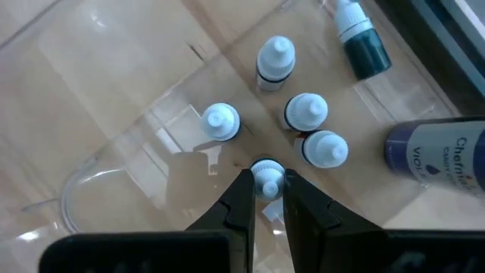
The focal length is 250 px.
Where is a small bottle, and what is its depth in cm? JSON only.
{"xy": [305, 112], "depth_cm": 10.3}
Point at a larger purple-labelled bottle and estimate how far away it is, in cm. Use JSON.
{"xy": [433, 147], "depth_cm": 10.6}
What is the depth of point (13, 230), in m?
0.154
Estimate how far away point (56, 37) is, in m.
0.153
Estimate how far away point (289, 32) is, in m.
0.151
